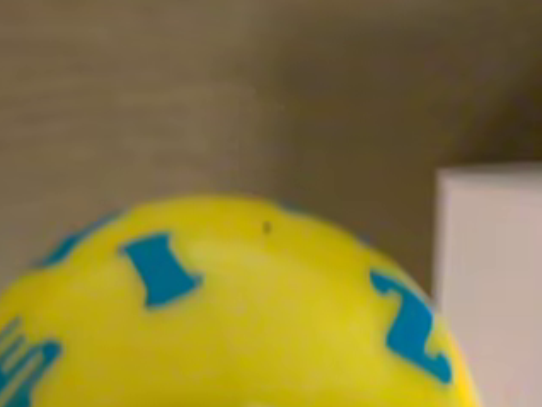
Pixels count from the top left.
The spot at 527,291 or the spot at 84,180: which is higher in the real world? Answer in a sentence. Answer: The spot at 527,291 is higher.
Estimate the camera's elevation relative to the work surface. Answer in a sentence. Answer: It's 24.9 cm up.
